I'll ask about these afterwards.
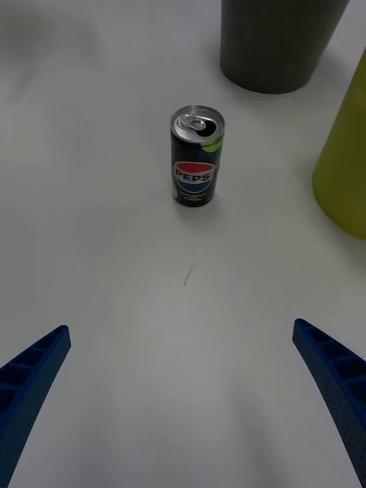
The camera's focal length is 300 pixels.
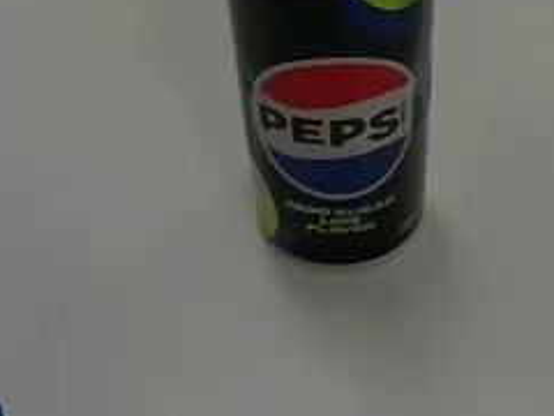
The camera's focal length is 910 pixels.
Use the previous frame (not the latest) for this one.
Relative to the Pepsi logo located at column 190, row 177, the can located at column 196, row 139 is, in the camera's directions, 0.00 meters to the right, 0.03 meters up and 0.04 meters back.
